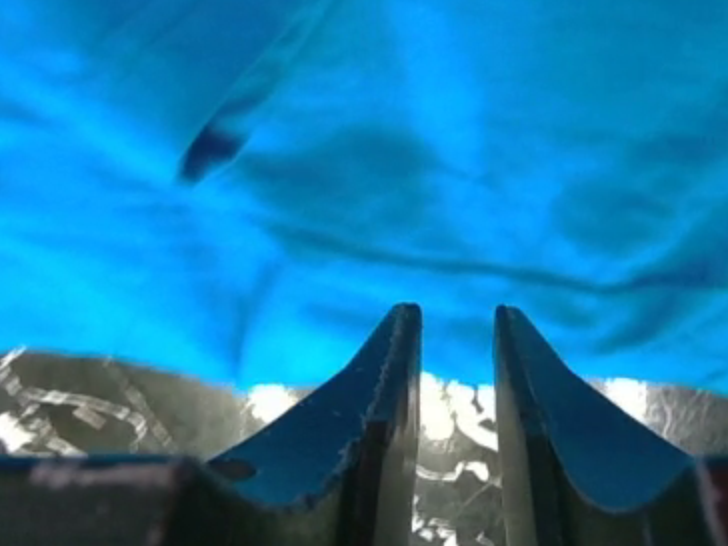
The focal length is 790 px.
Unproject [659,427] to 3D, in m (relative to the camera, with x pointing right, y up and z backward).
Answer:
(0.094, -0.050, -0.244)

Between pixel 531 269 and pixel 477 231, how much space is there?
0.015 metres

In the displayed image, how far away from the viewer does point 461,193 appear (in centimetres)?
16.8

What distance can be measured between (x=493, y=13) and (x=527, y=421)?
0.076m

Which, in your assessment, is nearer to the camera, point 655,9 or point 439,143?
point 655,9

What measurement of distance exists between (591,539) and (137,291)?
148 millimetres

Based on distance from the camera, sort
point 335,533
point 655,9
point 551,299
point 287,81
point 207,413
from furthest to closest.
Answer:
point 207,413 → point 551,299 → point 287,81 → point 655,9 → point 335,533

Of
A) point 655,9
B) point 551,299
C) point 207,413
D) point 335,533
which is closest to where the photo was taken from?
point 335,533

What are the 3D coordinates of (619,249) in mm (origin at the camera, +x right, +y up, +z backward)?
(55, 5, -164)

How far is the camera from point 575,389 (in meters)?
0.100

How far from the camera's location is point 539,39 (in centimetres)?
13.9

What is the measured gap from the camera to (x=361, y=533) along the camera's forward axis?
0.306 feet

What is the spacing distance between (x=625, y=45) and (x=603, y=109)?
0.014 meters

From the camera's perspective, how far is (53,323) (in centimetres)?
21.1

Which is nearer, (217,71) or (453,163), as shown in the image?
(217,71)

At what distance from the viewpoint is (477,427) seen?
0.258 m

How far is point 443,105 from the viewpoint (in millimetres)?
154

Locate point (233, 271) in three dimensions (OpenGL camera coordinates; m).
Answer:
(-0.030, 0.001, -0.186)

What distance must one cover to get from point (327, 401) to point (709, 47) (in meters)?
0.093

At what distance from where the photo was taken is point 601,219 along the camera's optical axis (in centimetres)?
16.2

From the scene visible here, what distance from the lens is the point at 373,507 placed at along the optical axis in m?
0.100

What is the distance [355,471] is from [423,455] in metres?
0.192

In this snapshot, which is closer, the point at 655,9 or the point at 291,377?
the point at 655,9
